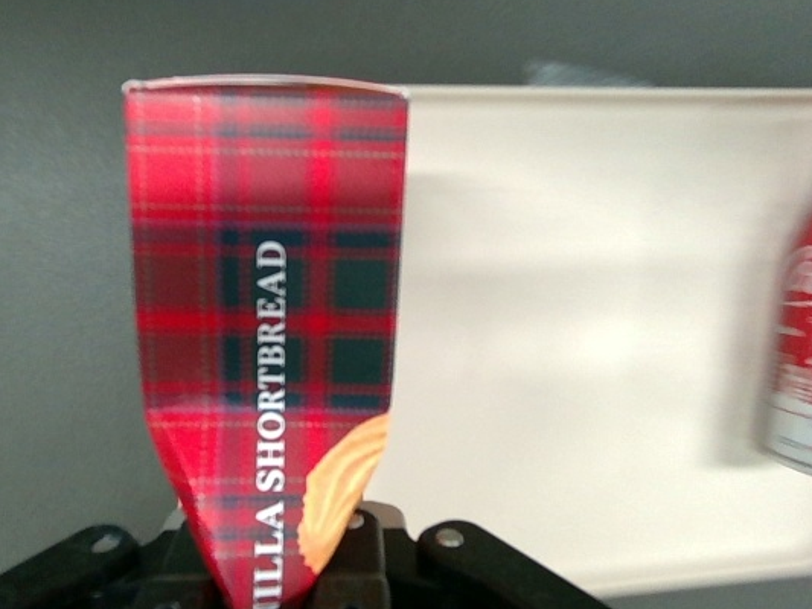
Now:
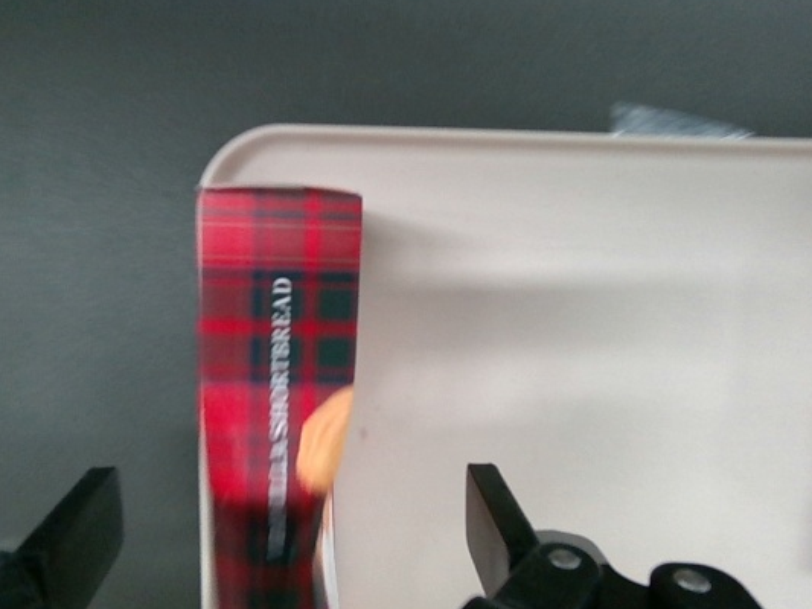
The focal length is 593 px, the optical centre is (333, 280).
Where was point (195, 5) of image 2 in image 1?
out of view
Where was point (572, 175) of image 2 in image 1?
[492, 125]
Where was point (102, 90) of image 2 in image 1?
[70, 58]
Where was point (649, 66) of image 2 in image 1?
[559, 25]
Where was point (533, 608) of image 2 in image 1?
on the gripper
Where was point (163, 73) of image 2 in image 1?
[124, 42]
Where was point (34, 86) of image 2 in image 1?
[8, 55]
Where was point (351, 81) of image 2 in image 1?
[293, 45]
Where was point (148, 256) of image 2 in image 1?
[118, 206]
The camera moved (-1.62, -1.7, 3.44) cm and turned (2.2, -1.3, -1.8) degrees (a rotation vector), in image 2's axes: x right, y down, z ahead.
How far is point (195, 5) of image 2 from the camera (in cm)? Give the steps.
Same point in image 1: out of view, so can't triangulate
Estimated depth ≈ 23.5 cm
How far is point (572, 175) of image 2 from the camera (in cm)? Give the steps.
Same point in image 1: (492, 125)
Lens distortion: small
Without the rotation = (492, 125) rotated by (-2.2, 1.3, 1.8) degrees = (509, 153)
Shift in x = 509 - 572 = -63 px
Pixels from centre = 509 - 333 = 176 px
Depth = (focal length · move right - pixels from centre · move ahead) / shift = (593 · (-1.62) - 176 · 3.44) / (-63) = (-960.66 - 605.44) / (-63) = -1566.1 / (-63) = 24.9 cm
